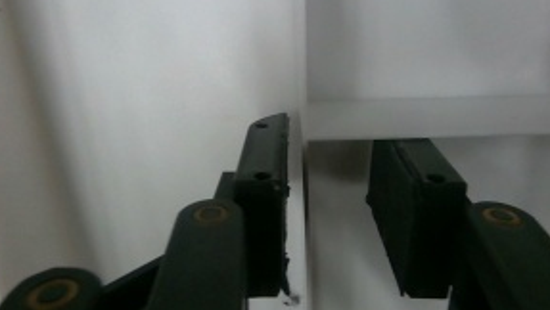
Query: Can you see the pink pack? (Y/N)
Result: N
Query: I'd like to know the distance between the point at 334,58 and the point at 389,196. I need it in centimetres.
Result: 4.1 centimeters
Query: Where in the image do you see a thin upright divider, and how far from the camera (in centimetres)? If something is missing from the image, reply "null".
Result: 297,18, 10.0 centimeters
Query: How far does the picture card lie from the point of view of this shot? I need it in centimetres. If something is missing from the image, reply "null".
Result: null
